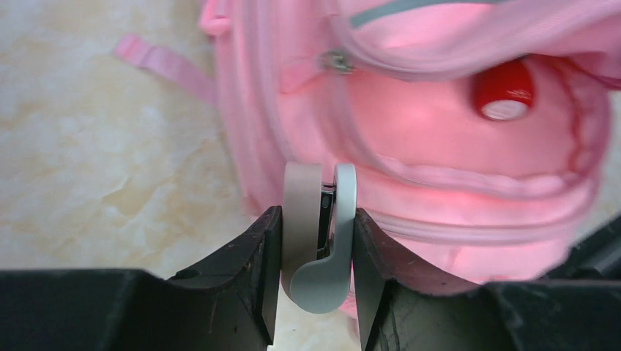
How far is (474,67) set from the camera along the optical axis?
13.5cm

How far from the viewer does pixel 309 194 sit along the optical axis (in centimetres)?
12.9

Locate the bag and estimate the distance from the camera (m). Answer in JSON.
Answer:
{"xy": [439, 139], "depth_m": 0.202}

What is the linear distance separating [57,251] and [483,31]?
0.32 meters

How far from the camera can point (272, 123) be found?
17.7 cm

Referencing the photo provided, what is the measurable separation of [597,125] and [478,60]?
5.77 inches

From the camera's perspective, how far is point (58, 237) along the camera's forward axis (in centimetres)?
24.9

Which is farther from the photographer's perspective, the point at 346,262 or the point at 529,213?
the point at 529,213

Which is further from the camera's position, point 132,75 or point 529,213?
point 132,75

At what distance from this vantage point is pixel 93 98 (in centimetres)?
27.5

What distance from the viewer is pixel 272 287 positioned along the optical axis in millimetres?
112

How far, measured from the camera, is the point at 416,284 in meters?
0.06

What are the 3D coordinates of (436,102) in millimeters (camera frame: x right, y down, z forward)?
(80, -48, 209)

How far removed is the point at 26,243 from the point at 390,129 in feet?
0.94

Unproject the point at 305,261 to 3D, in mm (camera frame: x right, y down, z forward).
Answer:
(-4, 35, 128)

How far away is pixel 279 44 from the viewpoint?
18.2 centimetres

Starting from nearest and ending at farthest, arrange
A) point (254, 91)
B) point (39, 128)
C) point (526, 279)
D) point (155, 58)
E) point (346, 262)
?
point (346, 262)
point (254, 91)
point (526, 279)
point (39, 128)
point (155, 58)

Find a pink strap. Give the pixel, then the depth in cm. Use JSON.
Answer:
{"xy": [157, 62], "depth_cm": 29.6}
